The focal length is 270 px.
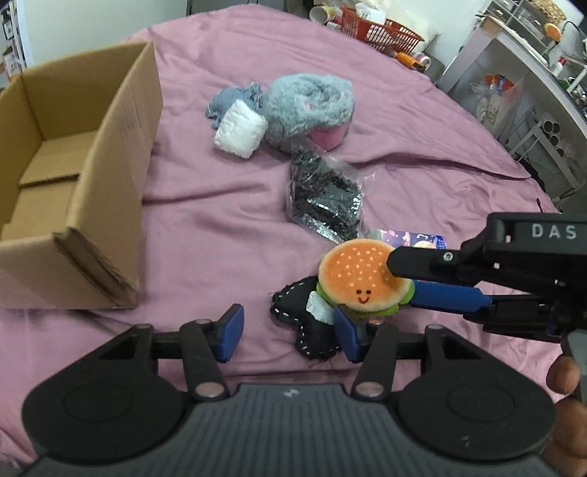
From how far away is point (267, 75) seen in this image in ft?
1.012

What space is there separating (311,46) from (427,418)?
50.8cm

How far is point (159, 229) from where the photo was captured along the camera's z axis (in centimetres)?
18.2

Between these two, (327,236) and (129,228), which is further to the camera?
(327,236)

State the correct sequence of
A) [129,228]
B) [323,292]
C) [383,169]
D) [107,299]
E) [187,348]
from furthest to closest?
[383,169] > [323,292] > [129,228] > [107,299] > [187,348]

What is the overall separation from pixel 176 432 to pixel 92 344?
0.435ft

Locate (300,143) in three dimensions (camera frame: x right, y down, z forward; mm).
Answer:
(8, -81, 210)

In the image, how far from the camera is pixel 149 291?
15.5cm

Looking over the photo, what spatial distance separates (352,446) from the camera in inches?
1.64

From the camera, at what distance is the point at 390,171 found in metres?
0.255

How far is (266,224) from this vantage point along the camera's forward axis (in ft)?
0.636

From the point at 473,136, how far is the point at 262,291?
451mm

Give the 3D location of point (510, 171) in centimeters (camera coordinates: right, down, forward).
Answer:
(40.7, -13.4, 36.8)

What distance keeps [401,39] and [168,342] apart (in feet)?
2.348

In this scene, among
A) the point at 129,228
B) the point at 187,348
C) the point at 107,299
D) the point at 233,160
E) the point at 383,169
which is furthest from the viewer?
the point at 383,169

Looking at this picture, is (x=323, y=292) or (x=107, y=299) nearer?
(x=107, y=299)

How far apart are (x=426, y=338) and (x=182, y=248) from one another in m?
0.155

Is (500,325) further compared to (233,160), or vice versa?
(233,160)

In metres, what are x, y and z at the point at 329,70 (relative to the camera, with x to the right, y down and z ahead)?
(0.059, -0.262, 0.348)

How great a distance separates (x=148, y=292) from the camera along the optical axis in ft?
0.506

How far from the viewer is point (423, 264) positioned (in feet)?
0.430

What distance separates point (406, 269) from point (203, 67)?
0.343m

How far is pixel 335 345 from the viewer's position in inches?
6.20
